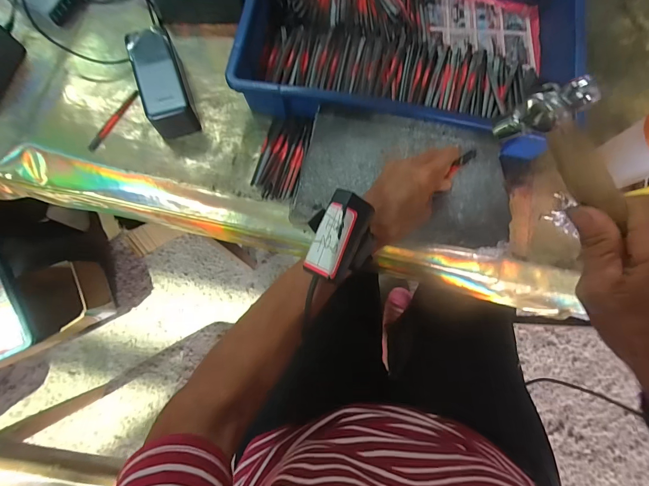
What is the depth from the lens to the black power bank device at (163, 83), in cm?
42.6
